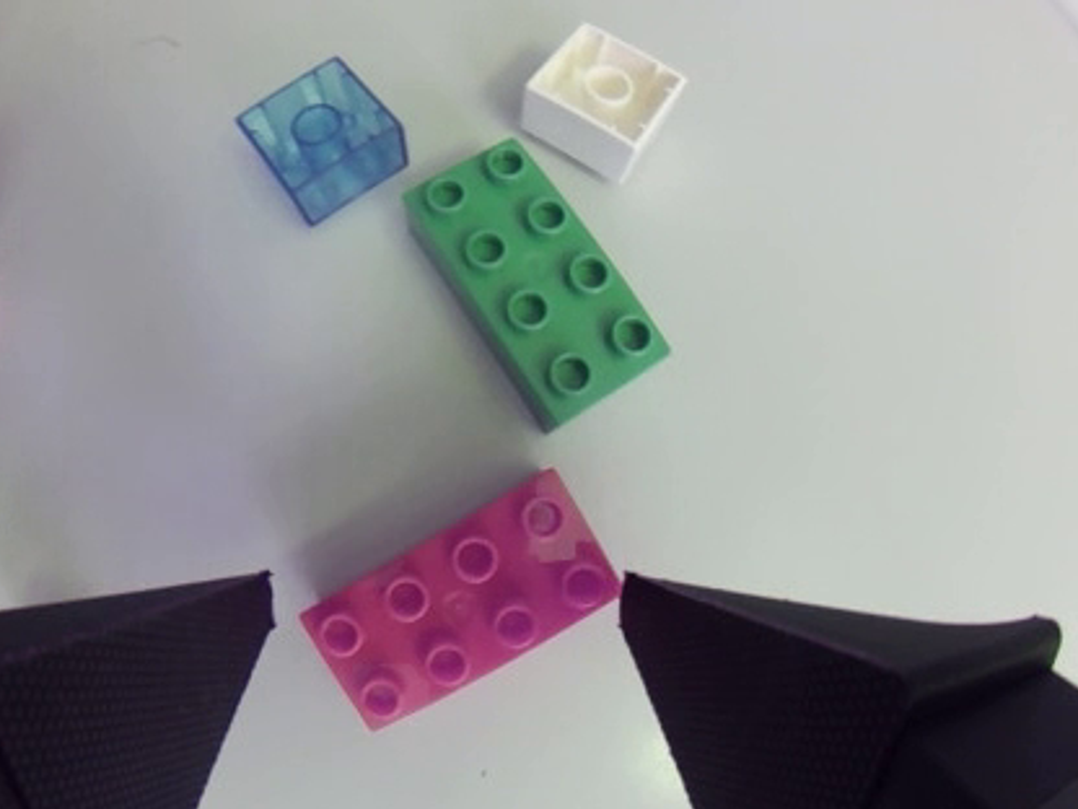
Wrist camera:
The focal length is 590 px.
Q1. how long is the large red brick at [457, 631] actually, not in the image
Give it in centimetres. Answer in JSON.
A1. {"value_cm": 6.3}

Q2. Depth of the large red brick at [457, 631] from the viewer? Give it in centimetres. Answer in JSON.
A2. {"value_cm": 11.8}

